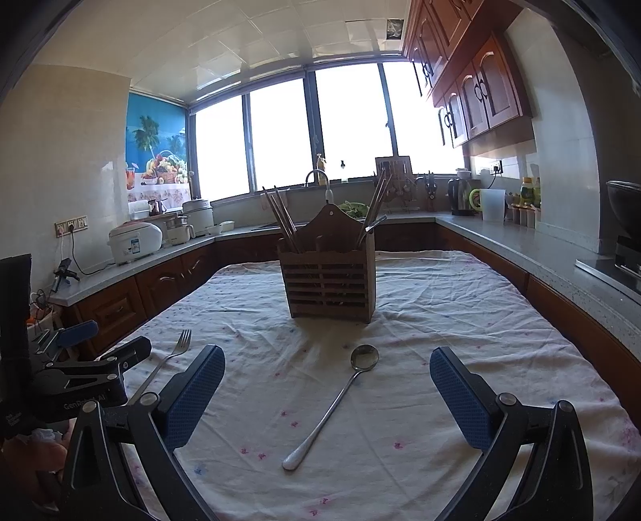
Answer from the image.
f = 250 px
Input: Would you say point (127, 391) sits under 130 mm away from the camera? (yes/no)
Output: No
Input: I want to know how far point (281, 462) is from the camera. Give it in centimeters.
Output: 16 cm
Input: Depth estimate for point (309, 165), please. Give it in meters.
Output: 2.03 m
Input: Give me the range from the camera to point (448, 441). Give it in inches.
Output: 6 in
